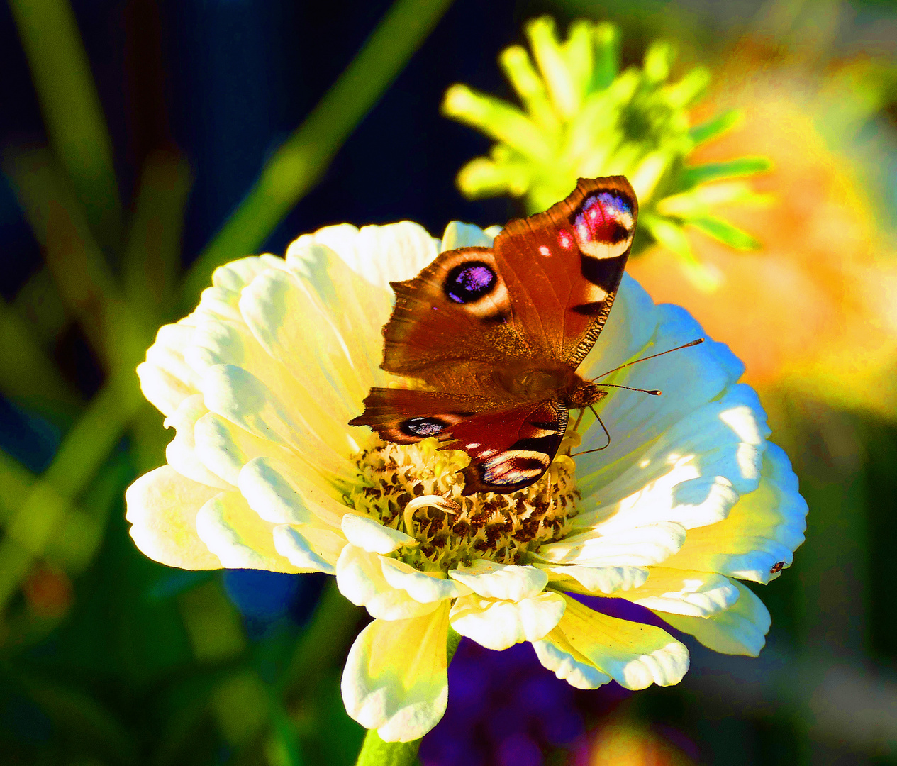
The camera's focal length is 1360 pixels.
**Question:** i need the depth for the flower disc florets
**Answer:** 18.8 centimeters

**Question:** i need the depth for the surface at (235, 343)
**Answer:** 18.2 centimeters

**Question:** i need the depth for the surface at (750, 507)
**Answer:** 18.3 centimeters

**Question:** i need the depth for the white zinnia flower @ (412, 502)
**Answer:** 18.4 centimeters

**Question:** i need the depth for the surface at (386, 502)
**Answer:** 19.3 centimeters

